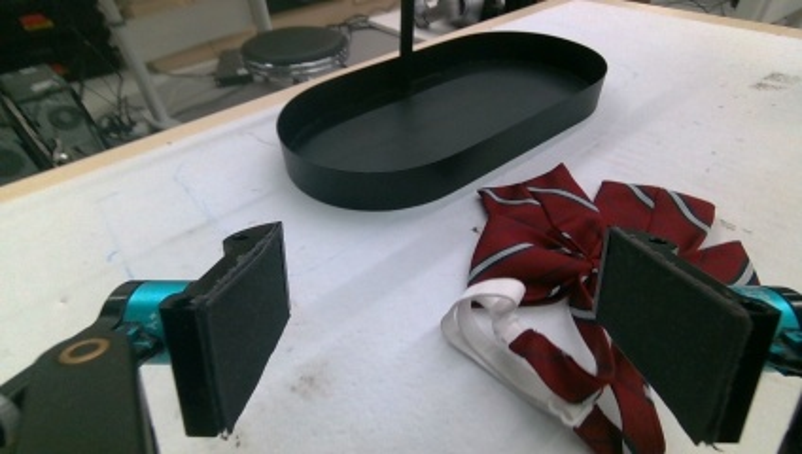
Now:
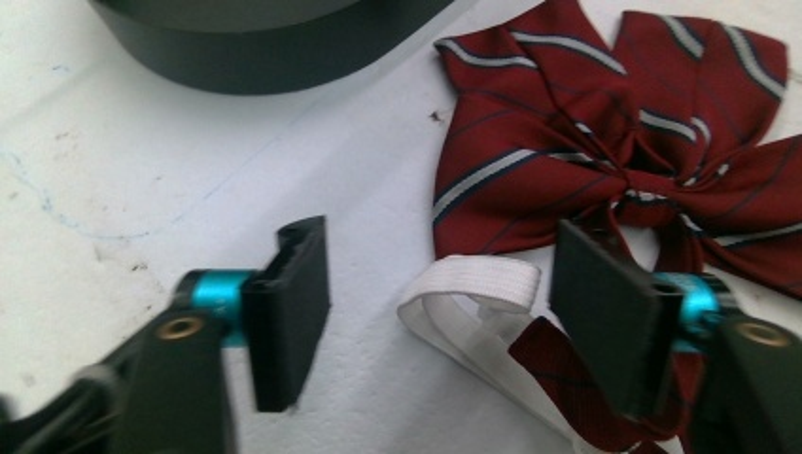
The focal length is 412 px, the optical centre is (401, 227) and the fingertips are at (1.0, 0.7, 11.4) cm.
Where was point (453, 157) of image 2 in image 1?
[483, 246]
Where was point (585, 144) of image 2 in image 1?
[567, 244]
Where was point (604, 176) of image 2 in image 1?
[577, 260]
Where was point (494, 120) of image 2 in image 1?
[511, 228]
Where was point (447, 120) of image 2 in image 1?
[481, 230]
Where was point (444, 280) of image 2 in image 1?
[470, 293]
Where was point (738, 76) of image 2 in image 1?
[678, 219]
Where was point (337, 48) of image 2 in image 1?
[419, 187]
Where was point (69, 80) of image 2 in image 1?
[259, 196]
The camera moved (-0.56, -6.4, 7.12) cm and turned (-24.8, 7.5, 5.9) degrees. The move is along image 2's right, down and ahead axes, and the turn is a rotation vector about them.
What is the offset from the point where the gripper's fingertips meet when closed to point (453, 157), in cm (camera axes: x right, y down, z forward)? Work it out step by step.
In image 1: (483, 246)
Lens distortion: small
With the camera's turn undone = (483, 246) rotated by (24.8, -7.5, -5.9) degrees = (424, 54)
Parallax in y = 54 - 157 = -103 px
Pixels from centre = 54 - 227 = -173 px
Depth = (focal length * move down - pixels from centre * move ahead) / parallax = (412 * (-6.4) - (-173) * 7.12) / (-103) = (-2636.8 - (-1231.76)) / (-103) = -1405.04 / (-103) = 13.6 cm
Right of the camera = (x - centre x) * depth / focal length = (453 - 401) * 13.6 / 412 = 1.7 cm
Down from the camera = (y - centre y) * depth / focal length = (157 - 227) * 13.6 / 412 = -2.3 cm
Offset = (right, down, depth) - fingertips = (1.7, -2.3, 13.6) - (1.0, 0.7, 11.4) = (0.7, -3.0, 2.2) cm
Is that point where the fingertips would close? no
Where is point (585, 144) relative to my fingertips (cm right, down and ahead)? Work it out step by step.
In image 1: (567, 244)
Lens distortion: small
With the camera's turn undone = (567, 244) rotated by (24.8, -7.5, -5.9) degrees = (509, 45)
Parallax in y = 45 - 144 = -99 px
Pixels from centre = 45 - 227 = -182 px
Depth = (focal length * move down - pixels from centre * move ahead) / parallax = (412 * (-6.4) - (-182) * 7.12) / (-99) = (-2636.8 - (-1295.84)) / (-99) = -1340.96 / (-99) = 13.5 cm
Right of the camera = (x - centre x) * depth / focal length = (585 - 401) * 13.5 / 412 = 6.0 cm
Down from the camera = (y - centre y) * depth / focal length = (144 - 227) * 13.5 / 412 = -2.7 cm
Offset = (right, down, depth) - fingertips = (6.0, -2.7, 13.5) - (1.0, 0.7, 11.4) = (5.0, -3.4, 2.1) cm
Is that point where the fingertips would close? no
